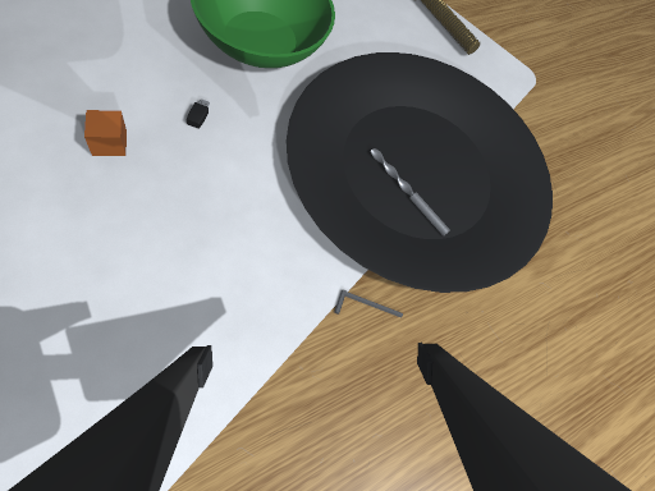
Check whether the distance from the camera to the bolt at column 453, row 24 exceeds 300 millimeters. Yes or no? Yes.
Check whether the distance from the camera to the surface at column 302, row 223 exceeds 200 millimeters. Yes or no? Yes.
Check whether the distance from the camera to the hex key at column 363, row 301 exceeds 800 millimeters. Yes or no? No.
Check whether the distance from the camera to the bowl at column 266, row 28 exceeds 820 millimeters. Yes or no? No.
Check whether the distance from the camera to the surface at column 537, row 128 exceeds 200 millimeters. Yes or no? Yes.
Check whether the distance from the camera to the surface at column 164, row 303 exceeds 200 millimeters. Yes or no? Yes.
